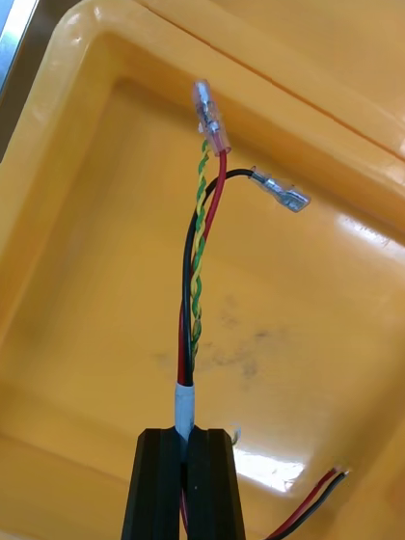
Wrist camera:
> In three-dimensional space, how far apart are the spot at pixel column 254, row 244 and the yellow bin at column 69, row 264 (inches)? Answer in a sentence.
It's about 4.8 in.
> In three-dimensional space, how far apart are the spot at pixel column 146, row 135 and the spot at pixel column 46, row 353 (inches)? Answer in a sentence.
It's about 6.4 in.
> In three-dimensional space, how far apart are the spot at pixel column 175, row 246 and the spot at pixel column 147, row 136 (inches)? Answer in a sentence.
It's about 2.8 in.
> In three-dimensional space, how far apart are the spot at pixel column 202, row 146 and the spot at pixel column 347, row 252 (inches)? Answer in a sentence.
It's about 4.8 in.
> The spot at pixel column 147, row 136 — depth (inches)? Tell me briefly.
9.1 in, roughly.
